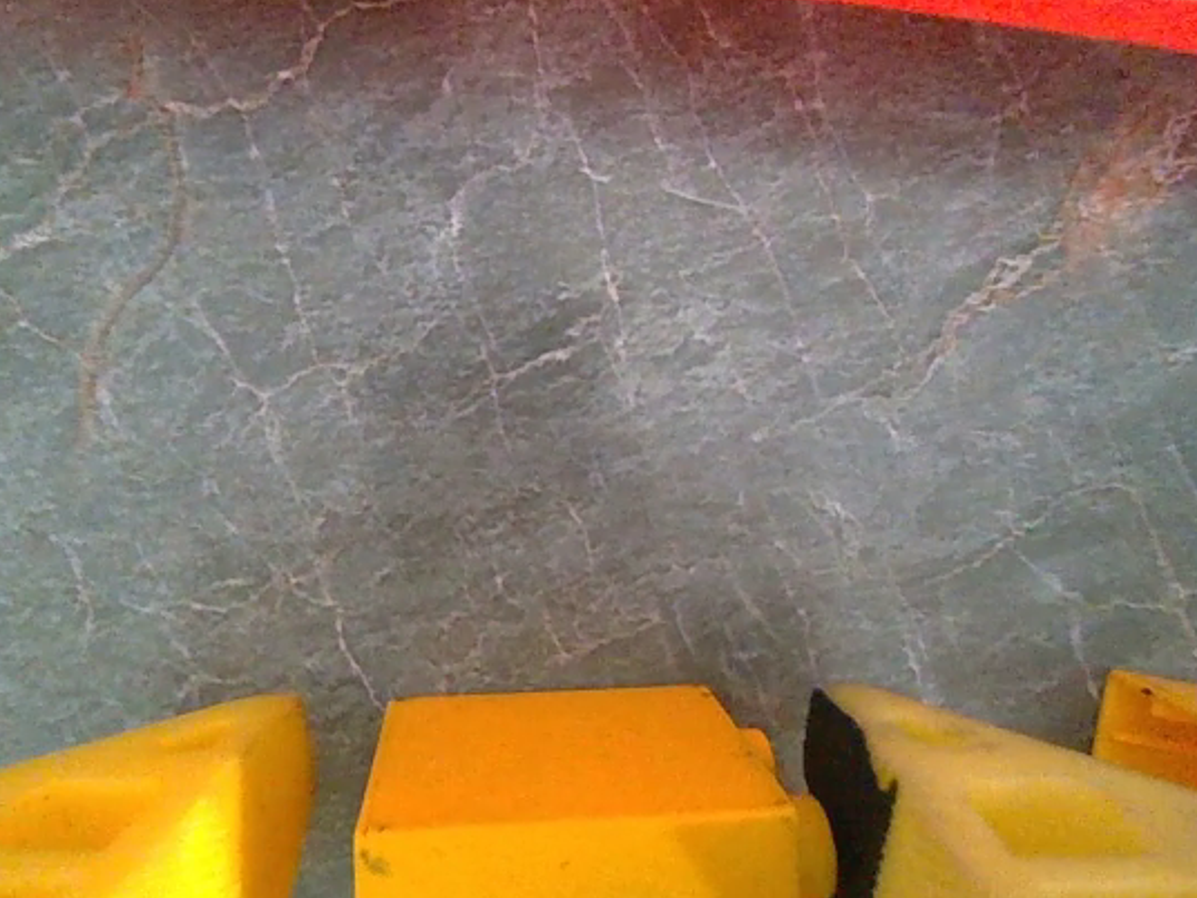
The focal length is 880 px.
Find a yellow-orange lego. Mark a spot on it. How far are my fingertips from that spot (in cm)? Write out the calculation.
Where the fingertips would meet: at (552, 733), depth ≈ 9.4 cm
Yellow-orange lego: at (583, 814), depth ≈ 7.6 cm
Ahead = object depth - fingertip depth = 7.6 - 9.4 = -1.8 cm
Right of the fingertips ≈ 0.3 cm
Down from the fingertips ≈ 0.1 cm
Total distance = √(ahead² + right² + down²) = √((-1.8)² + 0.3² + 0.1²) = 1.8 cm
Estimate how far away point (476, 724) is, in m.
0.10
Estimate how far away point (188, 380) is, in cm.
10.1
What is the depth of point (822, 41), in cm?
10.5
